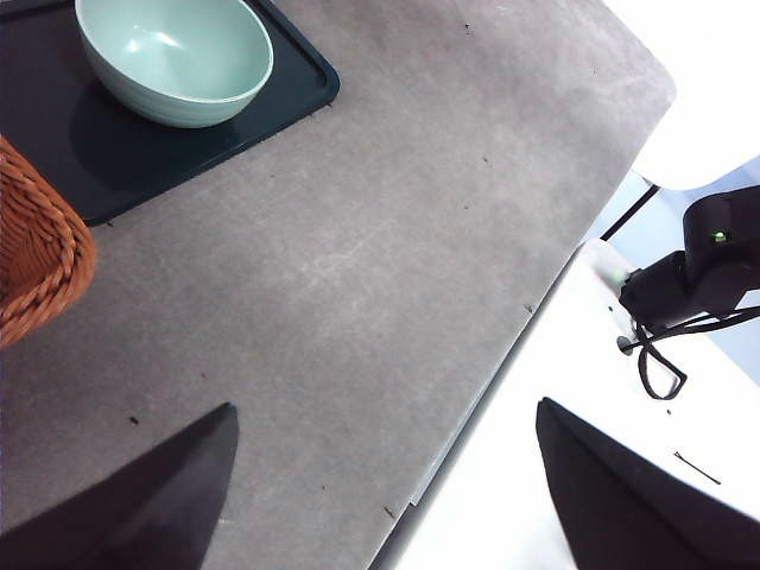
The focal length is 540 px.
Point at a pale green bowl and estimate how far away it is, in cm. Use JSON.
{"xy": [176, 56], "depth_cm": 40.7}
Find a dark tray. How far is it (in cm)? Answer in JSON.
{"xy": [107, 154], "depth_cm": 34.9}
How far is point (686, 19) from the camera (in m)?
1.049
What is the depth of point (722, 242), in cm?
42.0
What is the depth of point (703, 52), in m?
1.086
